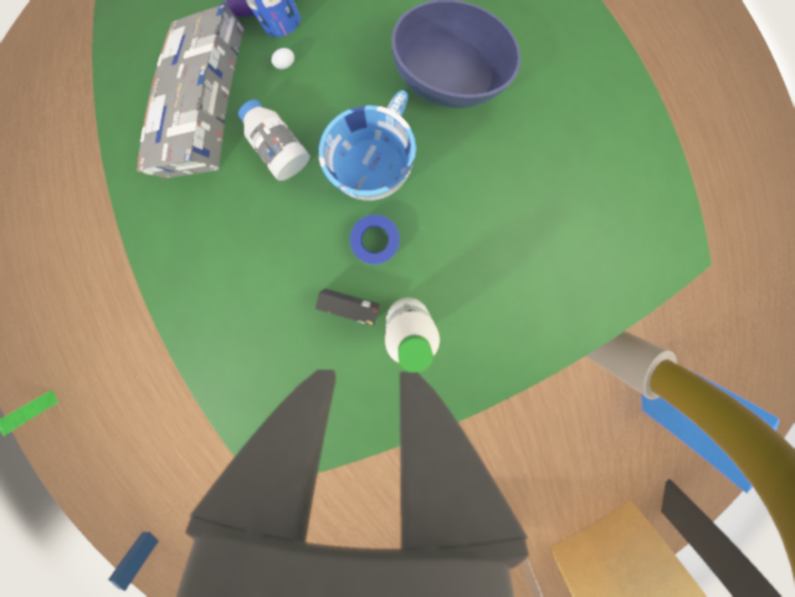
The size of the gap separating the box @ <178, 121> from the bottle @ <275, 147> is 3.6 cm.
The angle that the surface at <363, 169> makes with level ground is 0 degrees.
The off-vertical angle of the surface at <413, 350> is 90 degrees.
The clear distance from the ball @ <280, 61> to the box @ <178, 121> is 6.7 cm.
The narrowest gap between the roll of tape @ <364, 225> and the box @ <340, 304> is 4.5 cm.
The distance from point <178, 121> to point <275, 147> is 13.9 cm.
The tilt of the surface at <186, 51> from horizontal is 0 degrees.
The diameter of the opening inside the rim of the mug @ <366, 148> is 8.5 cm.
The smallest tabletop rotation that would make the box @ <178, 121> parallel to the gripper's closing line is 89 degrees.
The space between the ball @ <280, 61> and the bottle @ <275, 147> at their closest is 5.7 cm.
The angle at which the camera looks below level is 80 degrees.
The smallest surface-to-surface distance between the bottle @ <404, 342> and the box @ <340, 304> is 1.2 cm.
